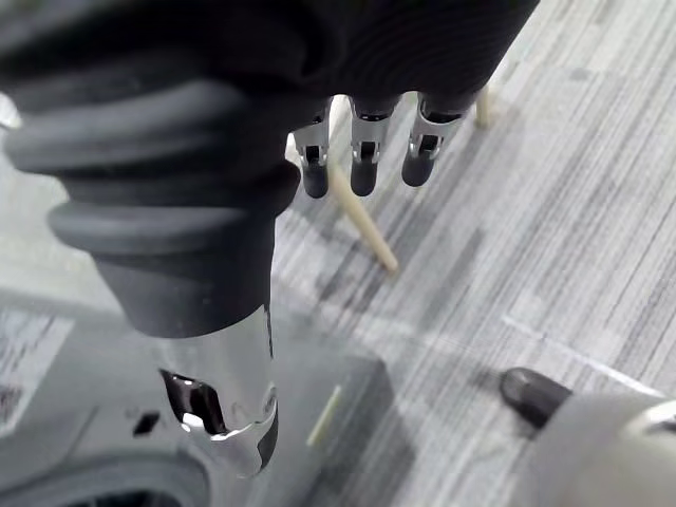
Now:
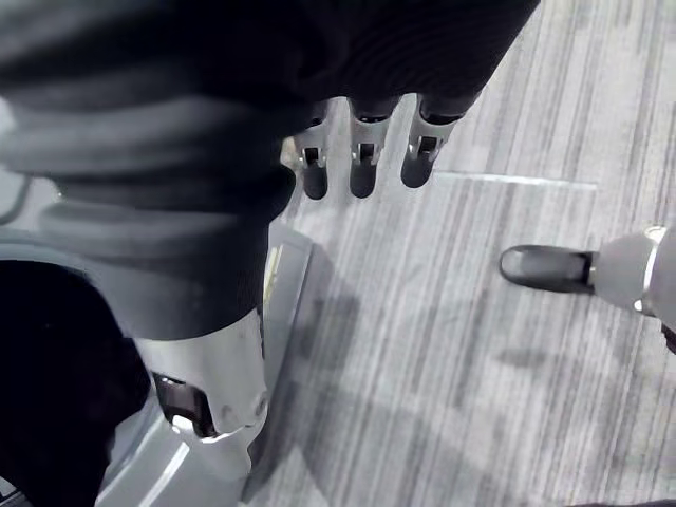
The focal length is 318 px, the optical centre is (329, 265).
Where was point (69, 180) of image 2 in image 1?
on the gripper
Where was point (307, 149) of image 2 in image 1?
on the gripper
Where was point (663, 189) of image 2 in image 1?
out of view
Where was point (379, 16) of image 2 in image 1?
on the gripper
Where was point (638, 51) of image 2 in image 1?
out of view
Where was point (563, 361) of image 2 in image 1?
out of view
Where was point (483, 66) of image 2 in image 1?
on the gripper
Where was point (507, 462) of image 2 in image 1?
out of view
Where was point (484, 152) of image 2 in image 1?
[619, 340]
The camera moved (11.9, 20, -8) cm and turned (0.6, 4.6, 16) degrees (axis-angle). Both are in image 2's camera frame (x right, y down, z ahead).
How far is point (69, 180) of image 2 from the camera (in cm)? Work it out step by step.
Match in image 1: it moves with the camera, so can't triangulate
Depth by eye ≈ 4.3 cm
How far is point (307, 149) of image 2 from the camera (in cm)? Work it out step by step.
Match in image 1: it moves with the camera, so can't triangulate
Depth by eye ≈ 13.8 cm
